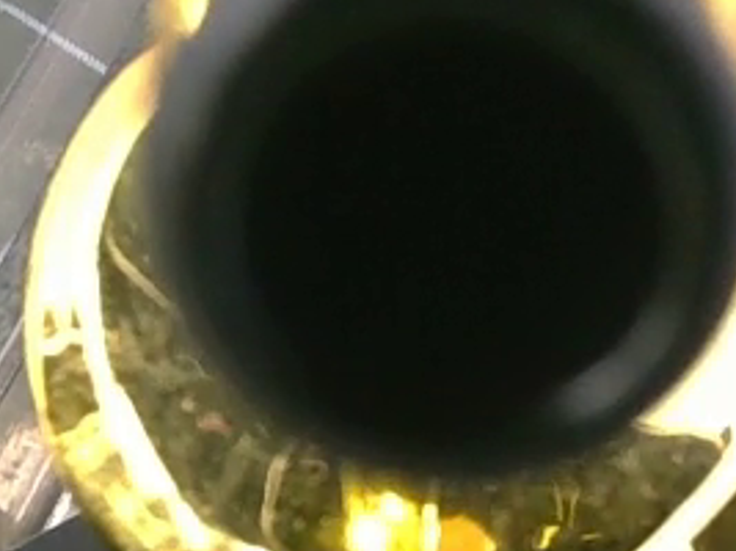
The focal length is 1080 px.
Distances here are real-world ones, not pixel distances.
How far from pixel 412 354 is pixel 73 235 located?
0.098ft

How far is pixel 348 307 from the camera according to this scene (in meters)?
0.084

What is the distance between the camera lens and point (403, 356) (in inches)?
3.30

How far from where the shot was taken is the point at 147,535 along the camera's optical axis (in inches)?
3.32

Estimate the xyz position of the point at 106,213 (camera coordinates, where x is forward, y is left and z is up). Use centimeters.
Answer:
(9.0, 2.1, 0.5)

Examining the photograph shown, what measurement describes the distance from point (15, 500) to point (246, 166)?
248mm

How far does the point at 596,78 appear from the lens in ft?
0.259

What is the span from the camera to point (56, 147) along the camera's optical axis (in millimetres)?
343

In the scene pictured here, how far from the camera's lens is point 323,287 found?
0.084m

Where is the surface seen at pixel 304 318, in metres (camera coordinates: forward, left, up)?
(0.084, 0.005, -0.003)

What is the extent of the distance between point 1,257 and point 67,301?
261mm

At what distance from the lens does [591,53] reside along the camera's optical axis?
79 millimetres

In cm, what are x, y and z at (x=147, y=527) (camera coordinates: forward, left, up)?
(8.4, 1.7, -2.0)

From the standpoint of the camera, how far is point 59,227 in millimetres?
93

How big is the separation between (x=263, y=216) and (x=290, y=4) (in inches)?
0.62

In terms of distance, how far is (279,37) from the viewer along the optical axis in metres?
0.081
